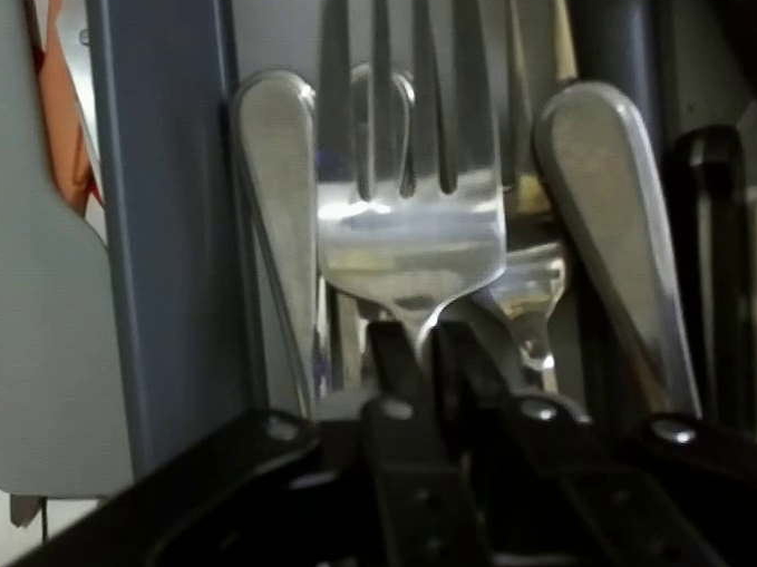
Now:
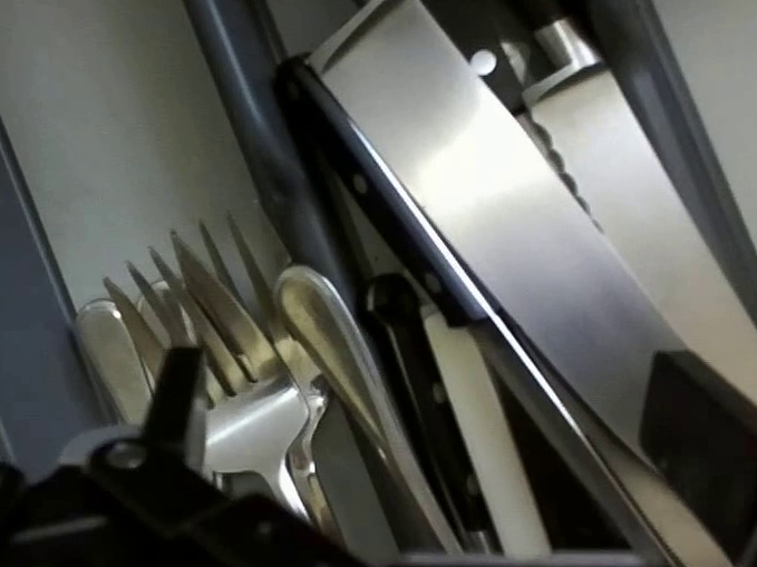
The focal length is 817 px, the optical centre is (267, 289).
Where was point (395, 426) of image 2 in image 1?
[671, 333]
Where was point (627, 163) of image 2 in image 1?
out of view
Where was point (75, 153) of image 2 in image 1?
out of view
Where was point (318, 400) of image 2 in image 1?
[551, 277]
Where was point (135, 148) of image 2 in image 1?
out of view
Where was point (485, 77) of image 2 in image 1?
out of view
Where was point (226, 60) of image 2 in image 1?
out of view
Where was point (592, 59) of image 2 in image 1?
out of view
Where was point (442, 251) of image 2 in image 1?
out of view
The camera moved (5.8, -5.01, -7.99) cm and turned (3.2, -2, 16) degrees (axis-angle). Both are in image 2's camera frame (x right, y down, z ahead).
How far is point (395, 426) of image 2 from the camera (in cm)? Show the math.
Match in image 1: (671, 333)
Lens distortion: small
Without the rotation = (671, 333) rotated by (-3.2, 2, -16) degrees = (710, 260)
Parallax in x = 710 − 395 = 315 px
Pixels from centre = 710 − 267 = 443 px
Depth = (focal length × move right − pixels from centre × move ahead) / parallax = (817 × 5.8 − 443 × (-7.99)) / 315 = (4738.6 − (-3539.57)) / 315 = 8278.17 / 315 = 26.3 cm
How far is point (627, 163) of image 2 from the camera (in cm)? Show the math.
Match in image 1: out of view, so can't triangulate
Depth by eye ≈ 23.5 cm
